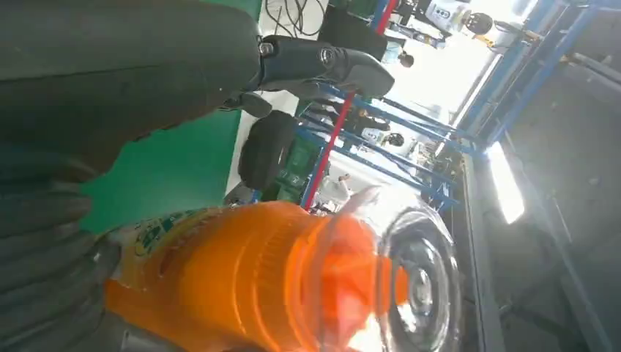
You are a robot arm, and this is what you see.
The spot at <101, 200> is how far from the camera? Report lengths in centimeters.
44.6

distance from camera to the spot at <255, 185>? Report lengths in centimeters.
105.4

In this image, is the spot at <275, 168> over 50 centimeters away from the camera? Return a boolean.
True

